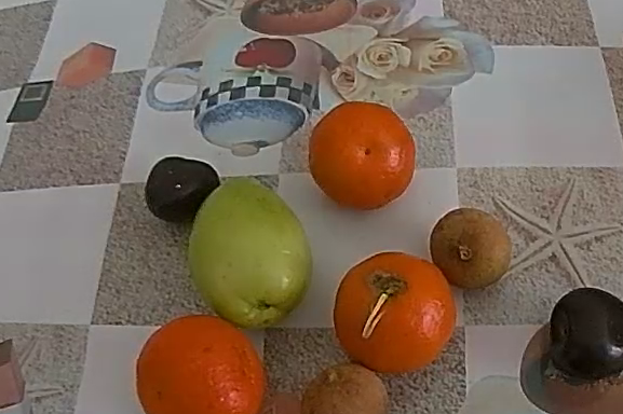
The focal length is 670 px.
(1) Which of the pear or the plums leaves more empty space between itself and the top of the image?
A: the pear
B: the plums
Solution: B
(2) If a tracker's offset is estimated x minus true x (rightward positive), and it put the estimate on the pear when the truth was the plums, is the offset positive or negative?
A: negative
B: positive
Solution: A
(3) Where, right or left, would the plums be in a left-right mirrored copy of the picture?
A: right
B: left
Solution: B
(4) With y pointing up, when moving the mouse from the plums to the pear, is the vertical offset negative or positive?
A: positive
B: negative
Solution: A
